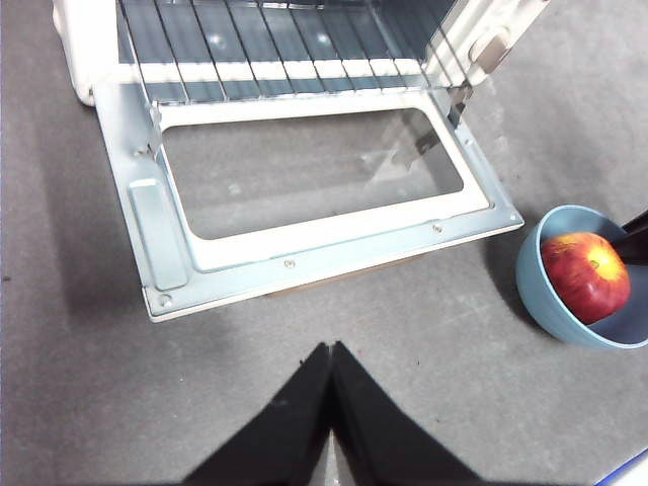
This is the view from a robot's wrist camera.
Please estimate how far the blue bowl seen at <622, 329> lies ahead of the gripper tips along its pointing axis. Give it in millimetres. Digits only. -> 218
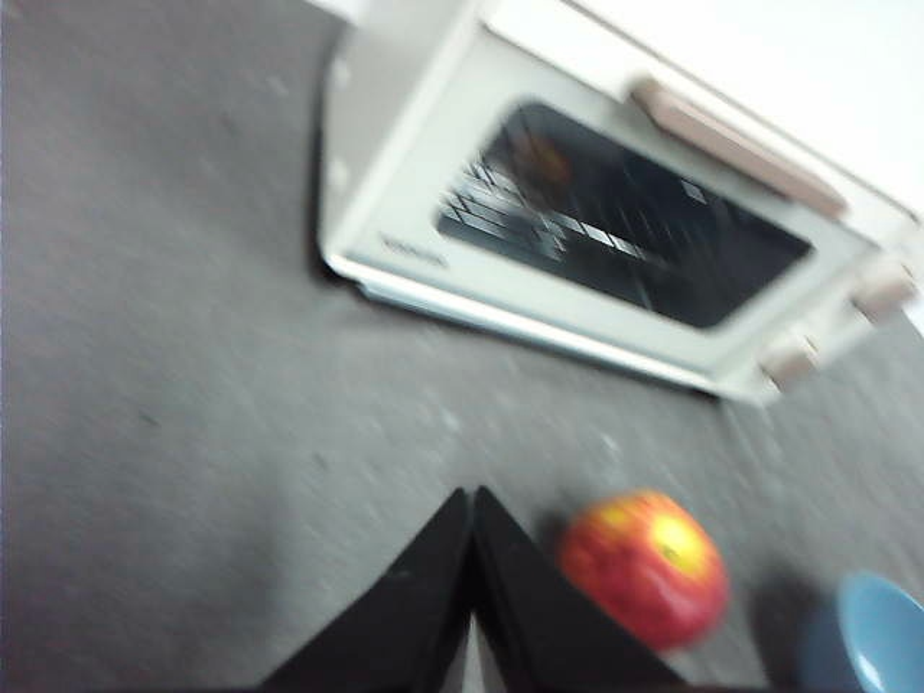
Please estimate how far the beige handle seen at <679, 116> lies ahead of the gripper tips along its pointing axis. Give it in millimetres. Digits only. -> 195
